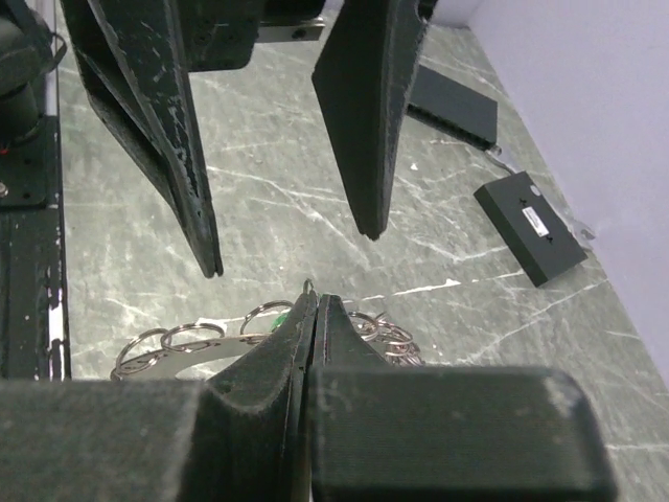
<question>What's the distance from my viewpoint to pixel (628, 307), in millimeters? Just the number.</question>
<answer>659</answer>
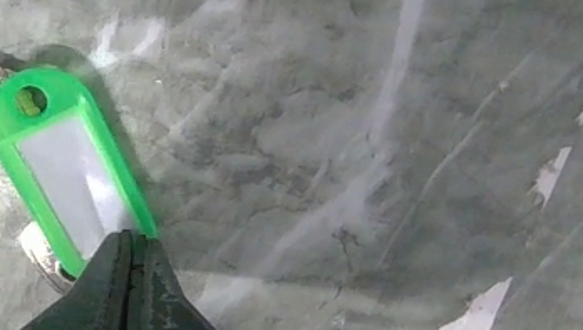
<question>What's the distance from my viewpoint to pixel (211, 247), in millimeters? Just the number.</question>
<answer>151</answer>
